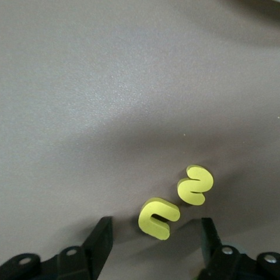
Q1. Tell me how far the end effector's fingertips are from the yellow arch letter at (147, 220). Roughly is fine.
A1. 2cm

